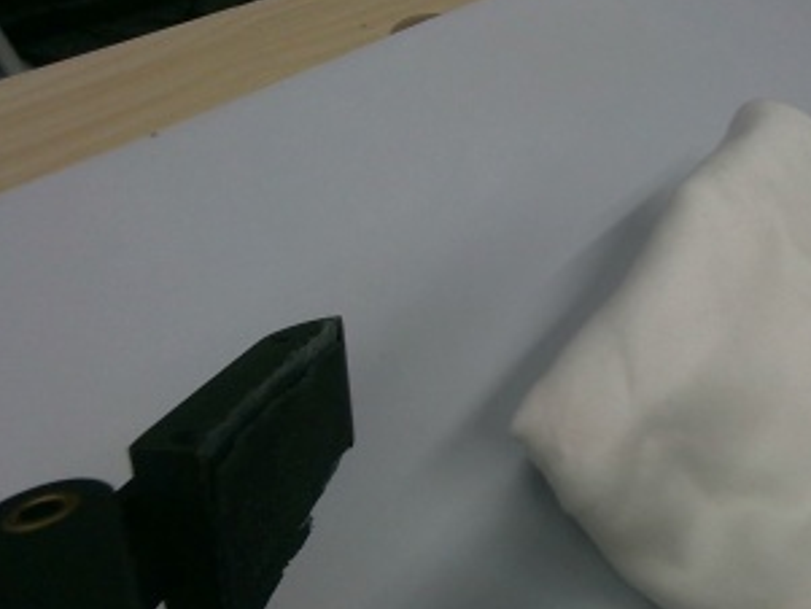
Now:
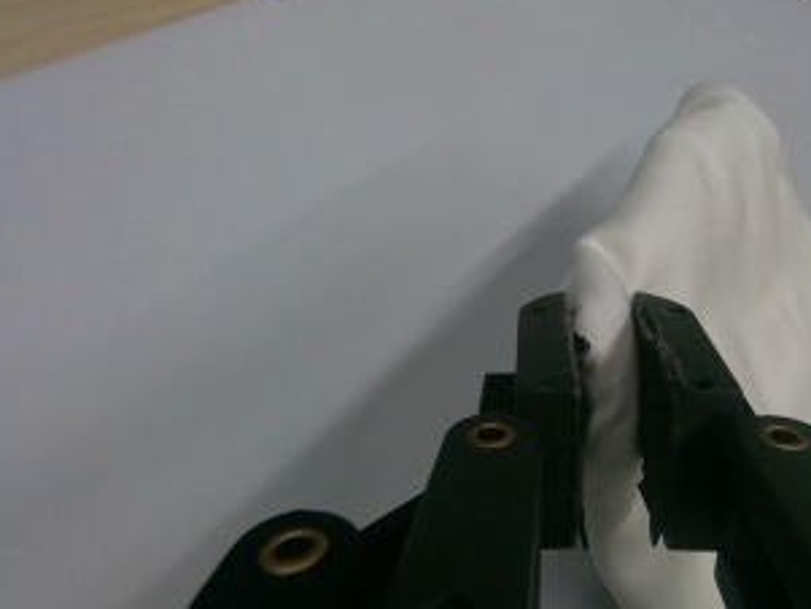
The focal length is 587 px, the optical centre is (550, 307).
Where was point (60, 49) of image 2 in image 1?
[230, 90]
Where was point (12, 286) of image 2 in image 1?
[212, 301]
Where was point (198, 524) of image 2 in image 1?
[384, 528]
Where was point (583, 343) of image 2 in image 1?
moved
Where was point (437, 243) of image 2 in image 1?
[582, 263]
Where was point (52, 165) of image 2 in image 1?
[237, 192]
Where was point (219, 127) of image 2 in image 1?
[375, 155]
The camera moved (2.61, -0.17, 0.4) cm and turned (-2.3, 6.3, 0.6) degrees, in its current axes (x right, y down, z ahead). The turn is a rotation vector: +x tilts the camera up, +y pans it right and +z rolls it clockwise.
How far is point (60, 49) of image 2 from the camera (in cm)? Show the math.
Match in image 1: (230, 90)
Lens distortion: small
With the camera's turn undone = (230, 90) rotated by (2.3, -6.3, -0.6) degrees = (132, 50)
Parallax in x = 132 − 60 = 72 px
Pixels from centre = 132 − 550 = -418 px
Depth = (focal length × move right − pixels from centre × move ahead) ÷ parallax = (587 × 2.61 − (-418) × 0.4) ÷ 72 = (1532.07 − (-167.2)) ÷ 72 = 1699.27 ÷ 72 = 23.6 cm
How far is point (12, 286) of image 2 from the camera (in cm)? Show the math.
Match in image 1: (212, 301)
Lens distortion: small
With the camera's turn undone = (212, 301) rotated by (2.3, -6.3, -0.6) degrees = (119, 280)
Parallax in x = 119 − 12 = 107 px
Pixels from centre = 119 − 550 = -431 px
Depth = (focal length × move right − pixels from centre × move ahead) ÷ parallax = (587 × 2.61 − (-431) × 0.4) ÷ 107 = (1532.07 − (-172.4)) ÷ 107 = 1704.47 ÷ 107 = 15.9 cm
